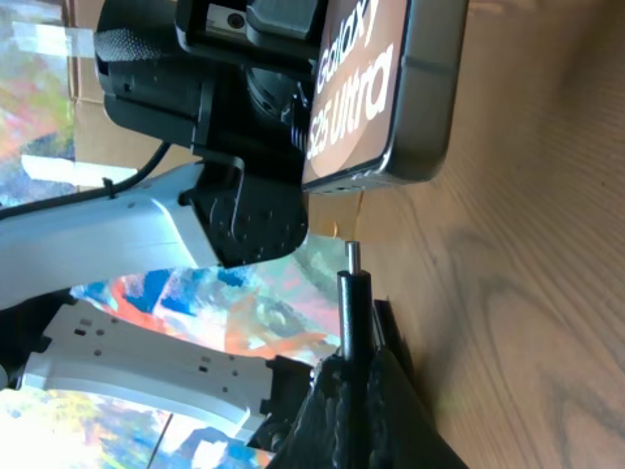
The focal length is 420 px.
Which is nearer to the camera, would you say: point (531, 127) or point (550, 364)? Answer: Looks like point (550, 364).
Who is nearer to the camera, point (85, 368) or point (315, 312)? Answer: Going with point (85, 368).
Could you estimate how far point (205, 310) is from the camera? Answer: That's 42.4 in.
Is the camera more than 35 in away from point (458, 384)? Answer: no
Quick one: depth of point (167, 305)? Answer: 42.2 in or so.
Calculate the distance from point (458, 384) to point (315, 312). Answer: 28.9 in or so.
